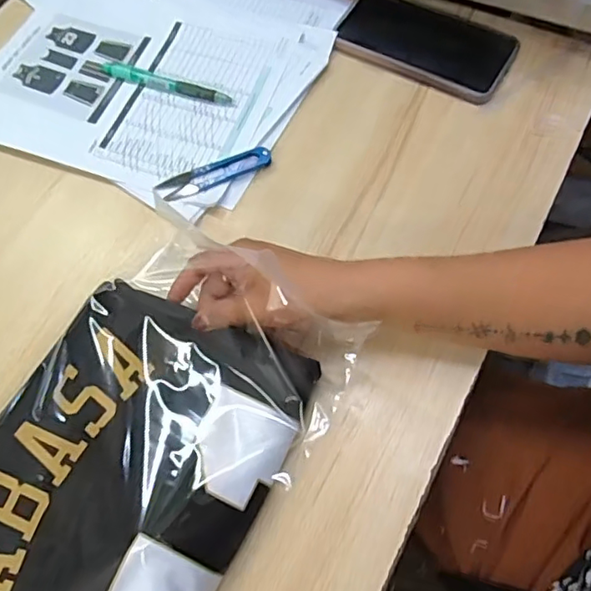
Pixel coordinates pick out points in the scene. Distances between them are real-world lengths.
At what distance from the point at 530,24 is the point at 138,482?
0.53 m

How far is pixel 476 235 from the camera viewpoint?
471 millimetres

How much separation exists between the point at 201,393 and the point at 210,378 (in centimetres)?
1.2

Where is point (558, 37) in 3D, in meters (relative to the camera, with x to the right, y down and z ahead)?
(0.250, -0.245, 0.536)

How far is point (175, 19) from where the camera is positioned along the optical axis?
1.883 feet

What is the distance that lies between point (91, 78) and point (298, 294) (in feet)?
1.11

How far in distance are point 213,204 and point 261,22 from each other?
0.21 m

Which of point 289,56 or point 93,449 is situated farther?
point 289,56

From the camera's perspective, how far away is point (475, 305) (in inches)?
14.75

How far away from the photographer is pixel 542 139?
0.50m

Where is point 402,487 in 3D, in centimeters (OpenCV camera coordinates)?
(7.3, 13.1, 39.1)

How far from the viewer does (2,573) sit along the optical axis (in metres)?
0.36

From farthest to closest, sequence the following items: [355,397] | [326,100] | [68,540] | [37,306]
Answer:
[326,100] > [37,306] > [355,397] > [68,540]

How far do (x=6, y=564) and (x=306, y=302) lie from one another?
9.88 inches

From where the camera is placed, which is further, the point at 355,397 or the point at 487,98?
the point at 487,98

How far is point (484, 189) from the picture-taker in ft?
1.59

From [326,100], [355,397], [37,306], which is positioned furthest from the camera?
[326,100]

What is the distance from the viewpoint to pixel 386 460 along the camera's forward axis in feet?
1.31

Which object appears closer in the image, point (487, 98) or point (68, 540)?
point (68, 540)

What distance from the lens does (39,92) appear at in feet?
1.78

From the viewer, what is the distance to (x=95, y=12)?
588 mm

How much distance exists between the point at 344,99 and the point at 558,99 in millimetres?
193

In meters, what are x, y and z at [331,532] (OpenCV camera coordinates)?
(0.024, 0.157, 0.381)
